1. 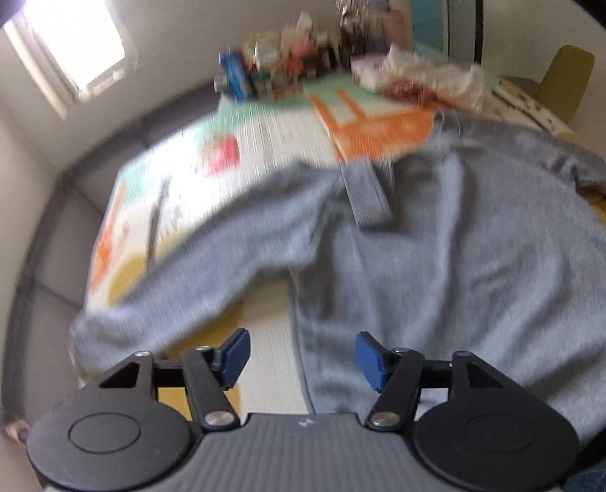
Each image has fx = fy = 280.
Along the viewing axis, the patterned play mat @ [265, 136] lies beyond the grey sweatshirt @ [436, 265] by 24.9 centimeters.
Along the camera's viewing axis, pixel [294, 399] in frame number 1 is 27.6 centimeters out.
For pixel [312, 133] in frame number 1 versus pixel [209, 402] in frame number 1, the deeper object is pixel [312, 133] in frame number 1.
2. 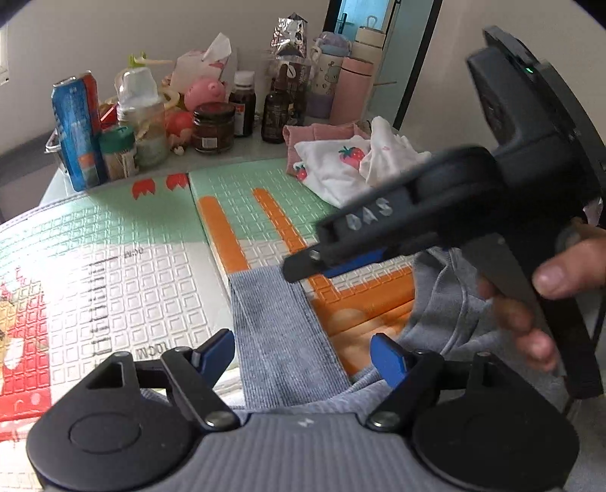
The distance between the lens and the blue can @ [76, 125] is 25.3 centimeters.
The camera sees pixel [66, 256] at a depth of 23.7 centimeters.
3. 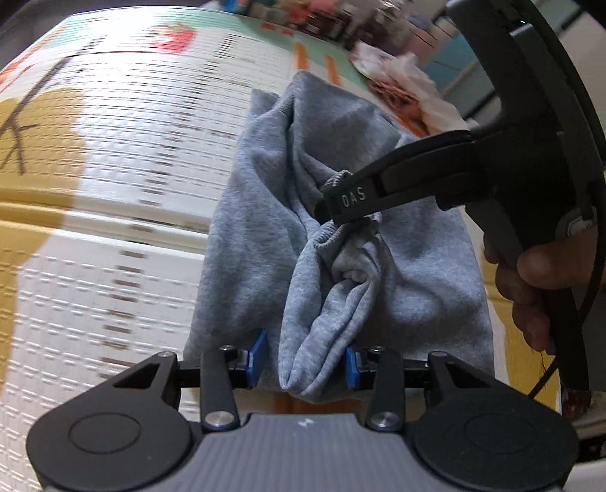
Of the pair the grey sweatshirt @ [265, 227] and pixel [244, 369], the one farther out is the grey sweatshirt @ [265, 227].
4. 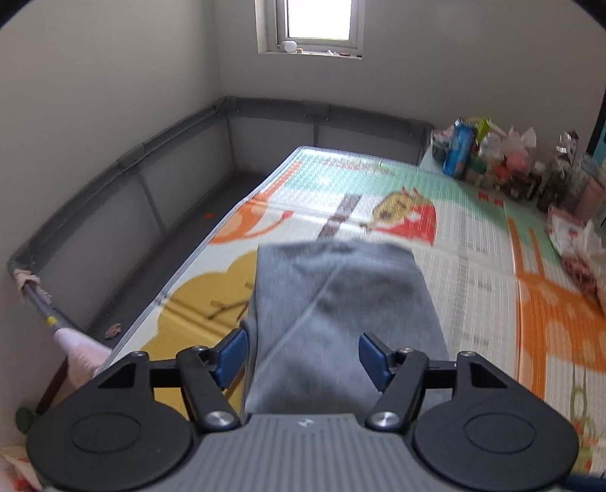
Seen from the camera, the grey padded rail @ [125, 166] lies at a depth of 109.4 centimeters.
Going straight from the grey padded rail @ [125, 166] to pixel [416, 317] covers 134.7 centimeters.
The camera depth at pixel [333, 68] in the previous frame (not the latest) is 46.7 centimeters.
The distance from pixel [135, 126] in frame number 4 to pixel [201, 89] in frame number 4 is 52.4 centimeters.
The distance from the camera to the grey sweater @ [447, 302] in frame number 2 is 24.6 centimeters.
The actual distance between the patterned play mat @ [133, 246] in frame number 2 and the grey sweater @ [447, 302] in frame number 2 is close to 32.3 centimeters.
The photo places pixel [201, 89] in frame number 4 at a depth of 137.6 centimeters.
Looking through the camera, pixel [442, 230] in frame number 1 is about 32.3 centimeters away.
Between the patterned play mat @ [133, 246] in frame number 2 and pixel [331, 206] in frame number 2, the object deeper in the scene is pixel [331, 206] in frame number 2.
